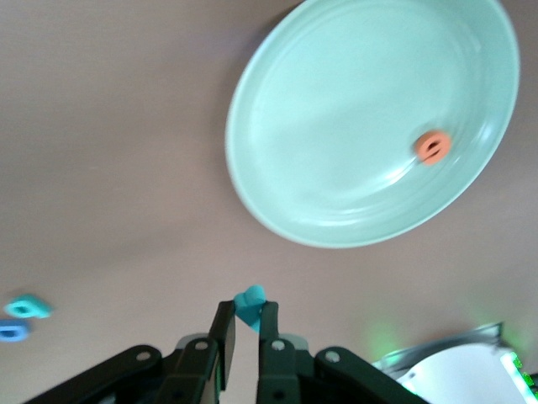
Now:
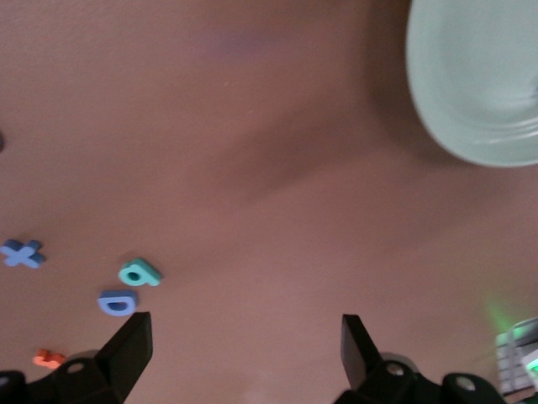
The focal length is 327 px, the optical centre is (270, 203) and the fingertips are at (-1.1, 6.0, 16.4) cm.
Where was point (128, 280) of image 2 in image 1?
[16, 313]
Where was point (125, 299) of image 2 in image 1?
[14, 328]
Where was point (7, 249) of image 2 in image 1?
out of view
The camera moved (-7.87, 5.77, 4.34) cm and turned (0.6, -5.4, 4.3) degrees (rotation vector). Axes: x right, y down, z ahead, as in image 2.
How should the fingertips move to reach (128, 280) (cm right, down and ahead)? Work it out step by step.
Match in image 1: (16, 313)
Lens distortion: small
Without the rotation = (16, 313) rotated by (-0.6, 5.4, -4.3) degrees = (70, 326)
Parallax in x = 70 - 128 = -58 px
Pixels from centre = 70 - 270 = -200 px
Depth = (focal length · move right - pixels from centre · move ahead) / parallax = (327 · (-7.87) - (-200) · 4.34) / (-58) = (-2573.49 - (-868)) / (-58) = -1705.49 / (-58) = 29.4 cm
Right of the camera ≈ -12.9 cm
Down from the camera ≈ 7.0 cm
Offset = (right, down, depth) - fingertips = (-12.9, 7.0, 29.4) - (-1.1, 6.0, 16.4) = (-11.8, 1.0, 13.0) cm
Between the fingers? no
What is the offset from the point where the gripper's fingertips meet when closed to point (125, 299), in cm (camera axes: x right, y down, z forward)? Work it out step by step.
Match in image 1: (14, 328)
Lens distortion: small
Without the rotation = (14, 328) rotated by (-0.6, 5.4, -4.3) degrees = (69, 340)
Parallax in x = 69 - 125 = -56 px
Pixels from centre = 69 - 270 = -201 px
Depth = (focal length · move right - pixels from centre · move ahead) / parallax = (327 · (-7.87) - (-201) · 4.34) / (-56) = (-2573.49 - (-872.34)) / (-56) = -1701.15 / (-56) = 30.4 cm
Right of the camera ≈ -13.7 cm
Down from the camera ≈ 9.0 cm
Offset = (right, down, depth) - fingertips = (-13.7, 9.0, 30.4) - (-1.1, 6.0, 16.4) = (-12.6, 3.0, 14.0) cm
Between the fingers? no
